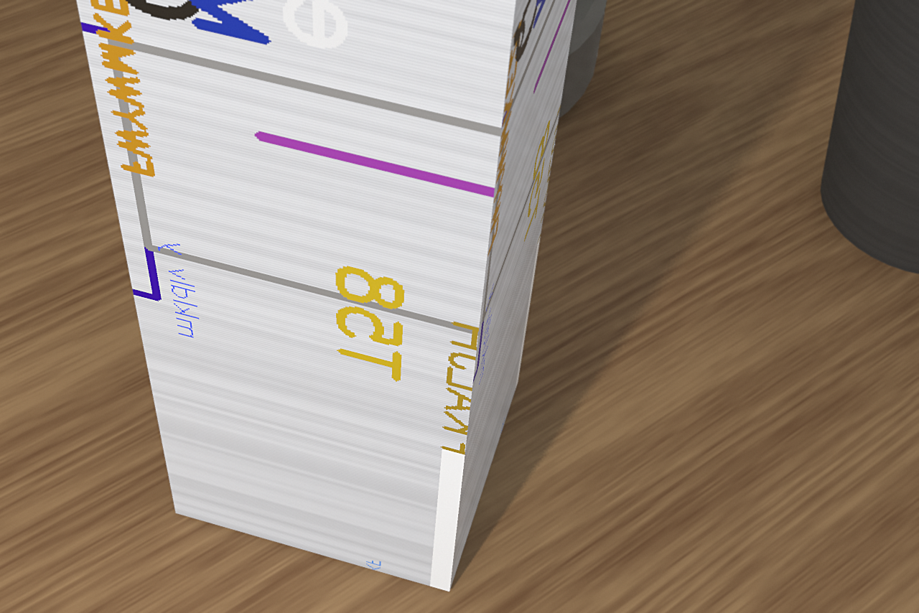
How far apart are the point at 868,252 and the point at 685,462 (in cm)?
10.8

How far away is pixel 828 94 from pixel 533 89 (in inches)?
10.31

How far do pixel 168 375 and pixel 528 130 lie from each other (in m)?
0.103

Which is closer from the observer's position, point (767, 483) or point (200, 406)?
point (200, 406)

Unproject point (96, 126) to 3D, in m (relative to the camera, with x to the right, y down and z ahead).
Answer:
(-0.121, -0.060, 0.435)

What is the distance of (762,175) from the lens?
1.441 ft

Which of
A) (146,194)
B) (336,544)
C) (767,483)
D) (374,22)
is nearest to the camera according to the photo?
(374,22)

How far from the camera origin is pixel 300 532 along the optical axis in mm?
327

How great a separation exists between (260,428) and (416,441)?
38mm

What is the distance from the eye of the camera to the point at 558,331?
15.27 inches

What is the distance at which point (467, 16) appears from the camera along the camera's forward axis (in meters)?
0.198

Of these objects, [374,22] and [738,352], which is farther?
[738,352]

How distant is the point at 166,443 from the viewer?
1.031 ft

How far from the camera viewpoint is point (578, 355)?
382 mm

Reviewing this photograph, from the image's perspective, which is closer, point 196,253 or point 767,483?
point 196,253

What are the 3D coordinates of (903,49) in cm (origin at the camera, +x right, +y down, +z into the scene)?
(12.2, -7.1, 35.7)

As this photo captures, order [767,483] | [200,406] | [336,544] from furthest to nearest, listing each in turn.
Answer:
1. [767,483]
2. [336,544]
3. [200,406]

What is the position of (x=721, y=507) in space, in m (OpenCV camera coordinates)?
(0.071, 0.054, 0.351)

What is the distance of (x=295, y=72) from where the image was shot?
216mm

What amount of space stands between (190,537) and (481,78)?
0.176 metres

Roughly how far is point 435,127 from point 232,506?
5.79 inches

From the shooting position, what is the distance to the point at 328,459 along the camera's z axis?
29.9 centimetres

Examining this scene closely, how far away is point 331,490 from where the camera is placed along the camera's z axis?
30.9cm
